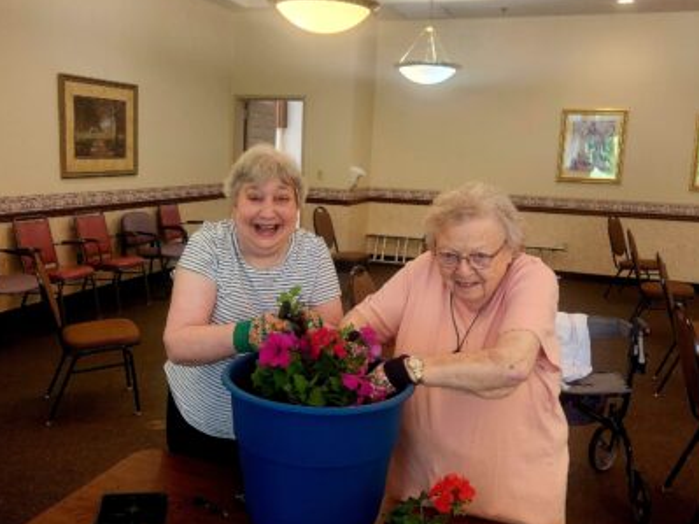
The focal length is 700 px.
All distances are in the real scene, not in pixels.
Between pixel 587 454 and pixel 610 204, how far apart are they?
550 cm

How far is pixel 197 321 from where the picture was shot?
1.48 m

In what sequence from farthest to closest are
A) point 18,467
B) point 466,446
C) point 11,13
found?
1. point 11,13
2. point 18,467
3. point 466,446

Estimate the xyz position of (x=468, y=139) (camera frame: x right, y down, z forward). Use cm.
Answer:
(149, -154, 883)

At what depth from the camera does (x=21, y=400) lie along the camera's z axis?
3.97 m

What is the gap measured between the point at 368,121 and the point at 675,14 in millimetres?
3685

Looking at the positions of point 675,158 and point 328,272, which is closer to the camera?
point 328,272

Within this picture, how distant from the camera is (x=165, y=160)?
296 inches

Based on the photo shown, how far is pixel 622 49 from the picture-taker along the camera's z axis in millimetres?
8107

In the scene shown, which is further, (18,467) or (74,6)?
(74,6)

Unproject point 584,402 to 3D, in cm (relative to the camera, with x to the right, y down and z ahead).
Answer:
(101, 60, 307)

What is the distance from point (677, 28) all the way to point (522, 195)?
246cm

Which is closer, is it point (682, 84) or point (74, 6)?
point (74, 6)

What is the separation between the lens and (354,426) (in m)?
0.99

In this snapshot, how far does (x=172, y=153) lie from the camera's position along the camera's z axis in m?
7.64

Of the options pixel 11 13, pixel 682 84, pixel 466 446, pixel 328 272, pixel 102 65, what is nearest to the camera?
pixel 466 446

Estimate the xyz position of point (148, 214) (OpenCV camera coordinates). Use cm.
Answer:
(-206, -48, 708)

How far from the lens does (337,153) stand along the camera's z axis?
8664 mm

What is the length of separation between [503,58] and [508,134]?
2.99 feet

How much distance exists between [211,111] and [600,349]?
5210 millimetres

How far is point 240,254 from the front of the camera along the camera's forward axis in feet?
5.16

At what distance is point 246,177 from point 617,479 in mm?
2630

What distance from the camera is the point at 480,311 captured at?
1.48 meters
